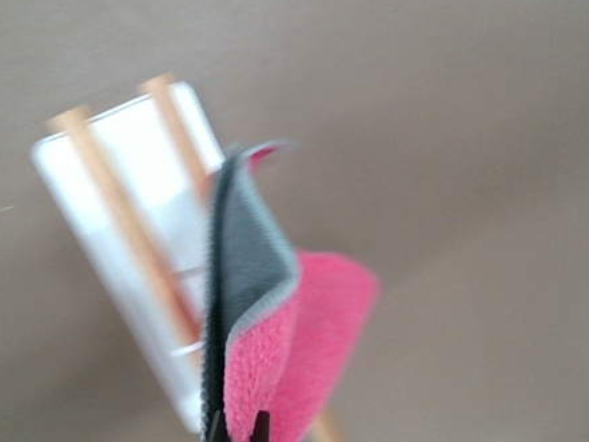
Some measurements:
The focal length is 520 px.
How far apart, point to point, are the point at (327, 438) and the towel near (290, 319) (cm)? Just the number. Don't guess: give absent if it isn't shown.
25.7
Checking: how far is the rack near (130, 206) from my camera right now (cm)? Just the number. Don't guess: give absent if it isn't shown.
31.3
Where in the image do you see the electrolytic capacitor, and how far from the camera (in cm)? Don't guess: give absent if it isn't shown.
absent
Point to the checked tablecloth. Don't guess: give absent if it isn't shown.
absent
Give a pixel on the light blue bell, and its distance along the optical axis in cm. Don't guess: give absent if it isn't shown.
absent
